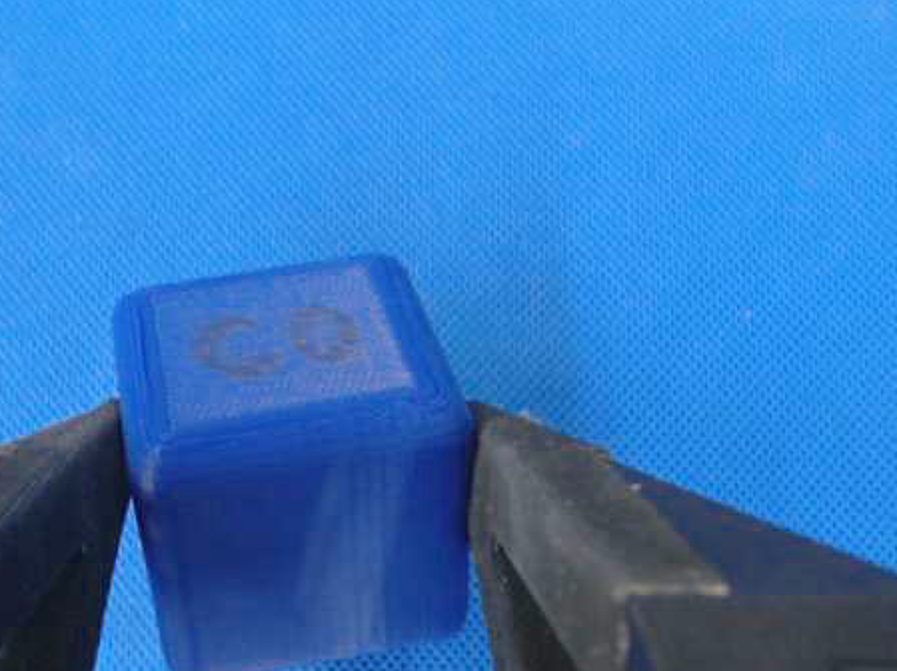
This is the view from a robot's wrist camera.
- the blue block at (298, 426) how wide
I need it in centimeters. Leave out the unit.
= 3.6
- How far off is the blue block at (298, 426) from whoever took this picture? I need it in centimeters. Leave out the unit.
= 13.3
